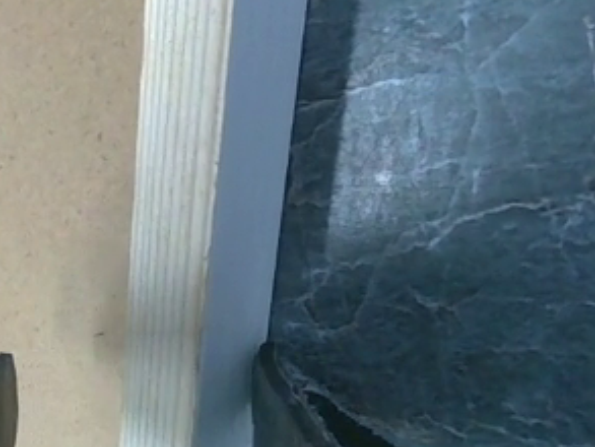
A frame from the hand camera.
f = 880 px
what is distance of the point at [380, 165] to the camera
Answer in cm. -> 13.6 cm
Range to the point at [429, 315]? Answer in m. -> 0.137 m
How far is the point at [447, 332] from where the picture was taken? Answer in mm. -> 136 mm
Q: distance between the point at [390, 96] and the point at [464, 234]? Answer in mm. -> 23 mm
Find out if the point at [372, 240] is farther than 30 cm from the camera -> Nope
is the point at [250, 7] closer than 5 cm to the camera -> Nope
